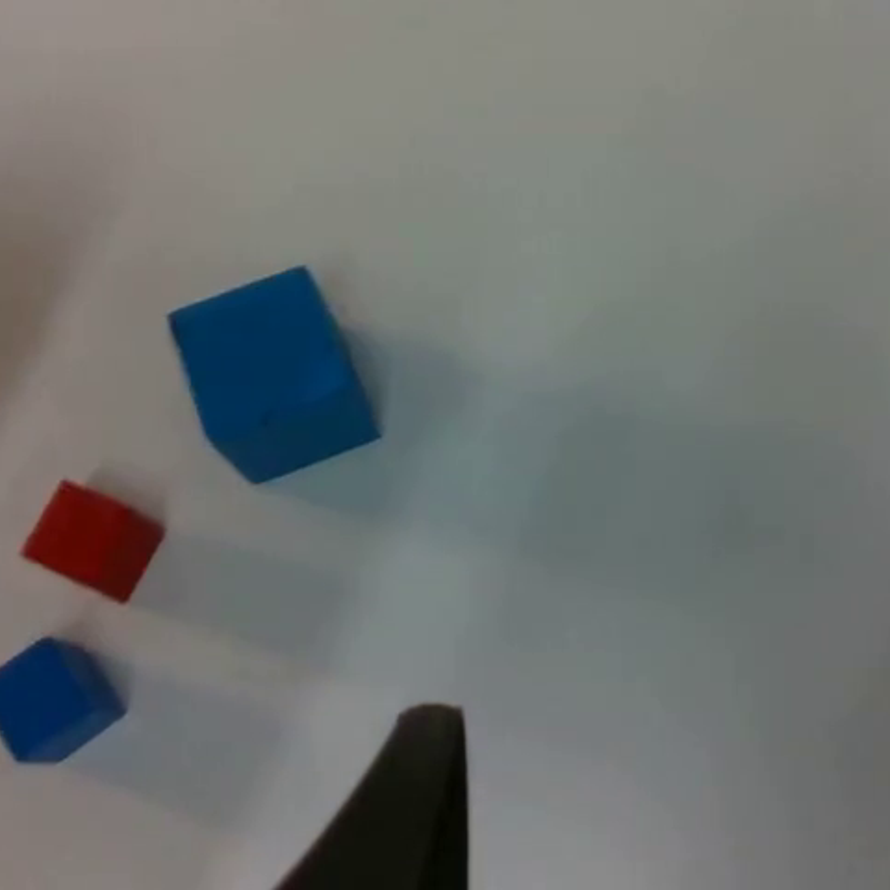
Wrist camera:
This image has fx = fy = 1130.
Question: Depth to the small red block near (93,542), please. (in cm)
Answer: 37.6 centimetres

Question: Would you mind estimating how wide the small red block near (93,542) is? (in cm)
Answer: 3.9 centimetres

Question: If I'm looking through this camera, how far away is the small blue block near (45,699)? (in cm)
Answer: 36.2 centimetres

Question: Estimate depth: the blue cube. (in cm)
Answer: 36.7 centimetres

